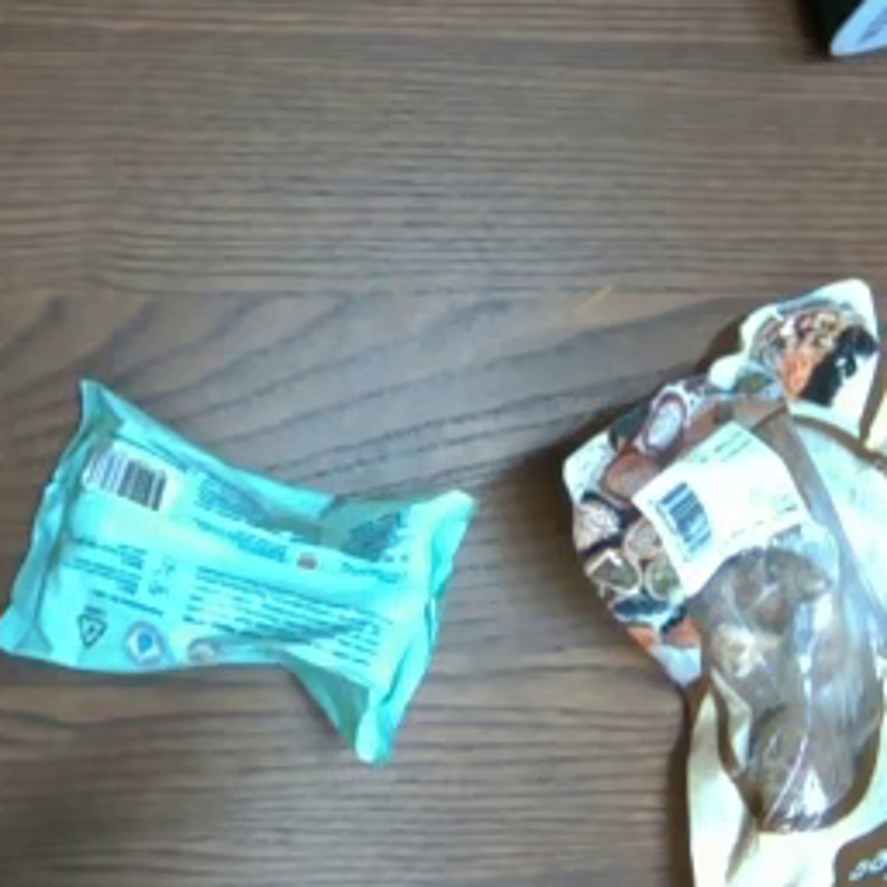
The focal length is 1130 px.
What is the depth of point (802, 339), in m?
0.394
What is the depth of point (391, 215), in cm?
37.7
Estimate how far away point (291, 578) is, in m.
0.328
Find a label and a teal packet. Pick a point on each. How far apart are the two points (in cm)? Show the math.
Label: pixel (723, 502), depth ≈ 34.6 cm
Teal packet: pixel (201, 567), depth ≈ 32.7 cm
Gap in the image plane ≈ 15.9 cm
Depth gap = 34.6 - 32.7 = 1.9 cm
Total distance = √(gap in the image plane² + depth gap²) = √(15.9² + 1.9²) = 16.0 cm
